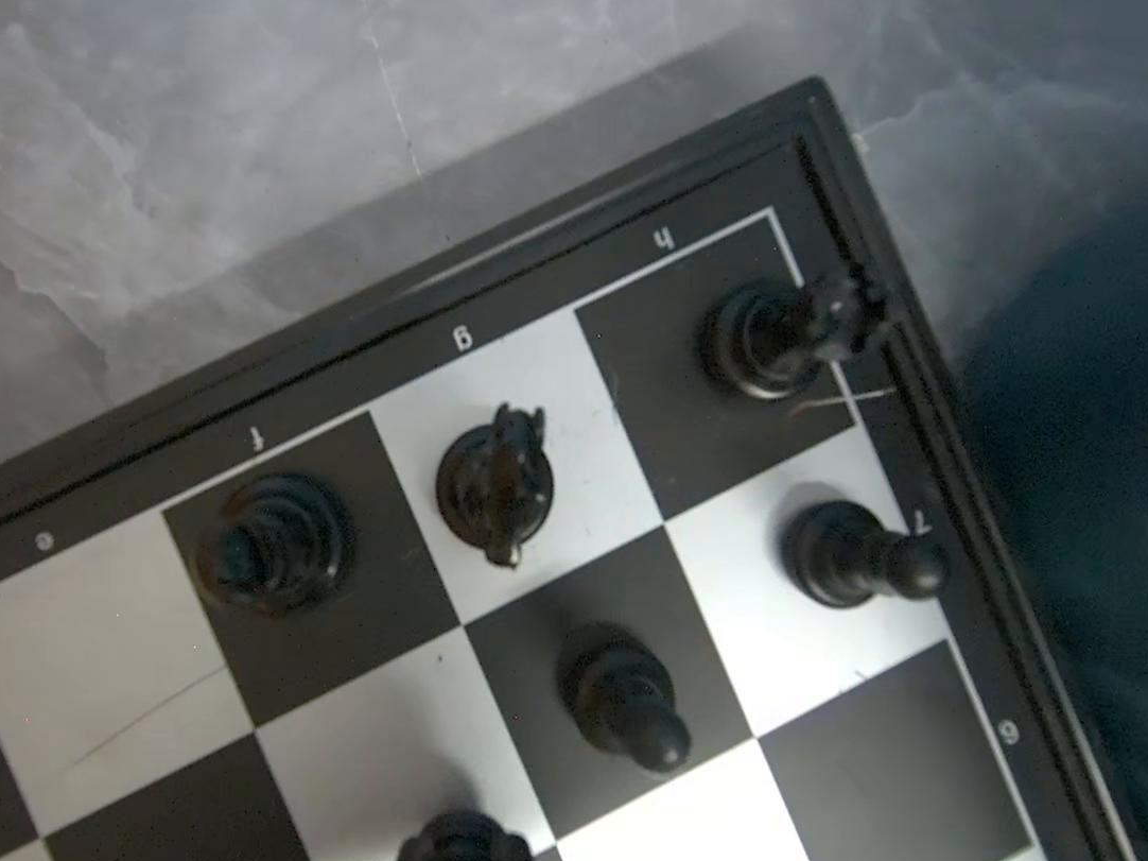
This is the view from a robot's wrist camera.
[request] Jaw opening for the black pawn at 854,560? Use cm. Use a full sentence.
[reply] Side to side, the width of the black pawn at 854,560 is about 1.3 cm.
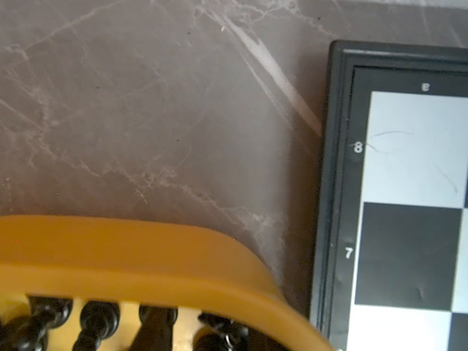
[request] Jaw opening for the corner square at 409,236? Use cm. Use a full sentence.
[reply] Side to side, the width of the corner square at 409,236 is about 3.5 cm.
